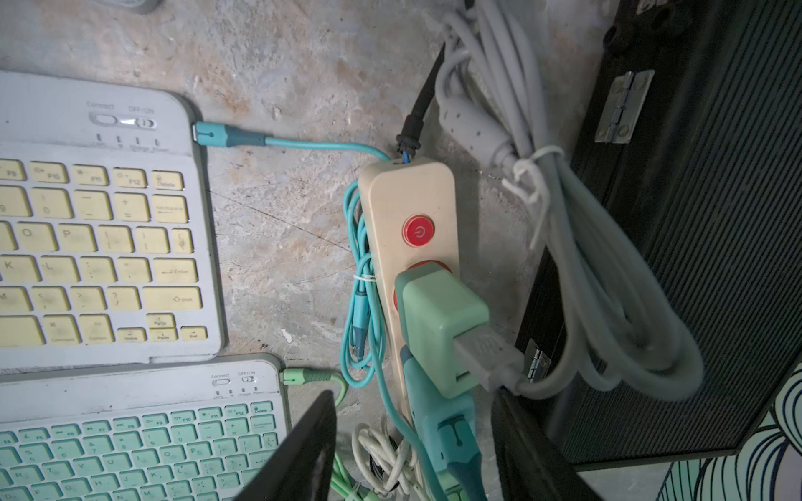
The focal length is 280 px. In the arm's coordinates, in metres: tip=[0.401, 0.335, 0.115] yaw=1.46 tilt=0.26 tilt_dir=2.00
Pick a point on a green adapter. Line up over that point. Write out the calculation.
Green adapter: at (441, 308)
Going straight down, the gripper lands at: (383, 301)
Gap right in the image ≈ 0.023 m
Gap up in the image ≈ 0.013 m (measured in the arm's xy plane; from this camera angle, the point appears below the landing spot)
Image right, in the arm's axes = (cos(yaw), sin(yaw)) = (cos(1.46), sin(1.46)) = (0.111, 0.994)
Image up, in the arm's axes = (-sin(yaw), cos(yaw)) = (-0.994, 0.111)
Move = gap right * image right + gap up * image up = 0.023 * (0.111, 0.994) + 0.013 * (-0.994, 0.111) = (-0.010, 0.024) m
New position = tip + move = (0.401, 0.335) + (-0.010, 0.024) = (0.391, 0.359) m
Distance to move = sqrt((-0.010)^2 + 0.024^2) = 0.026 m
Lined up before the move (within 0.02 m)? 0.026 >= 0.02, so no
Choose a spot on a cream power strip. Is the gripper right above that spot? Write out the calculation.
Cream power strip: at (407, 195)
Going straight down, the gripper lands at: (383, 301)
Gap right in the image ≈ 0.014 m
Gap up in the image ≈ 0.056 m
Image right, in the arm's axes = (cos(yaw), sin(yaw)) = (cos(1.46), sin(1.46)) = (0.111, 0.994)
Image up, in the arm's axes = (-sin(yaw), cos(yaw)) = (-0.994, 0.111)
Move = gap right * image right + gap up * image up = 0.014 * (0.111, 0.994) + 0.056 * (-0.994, 0.111) = (-0.054, 0.020) m
New position = tip + move = (0.401, 0.335) + (-0.054, 0.020) = (0.347, 0.355) m
Distance to move = sqrt((-0.054)^2 + 0.020^2) = 0.058 m
Lined up (within 0.02 m)? 0.058 >= 0.02, so no
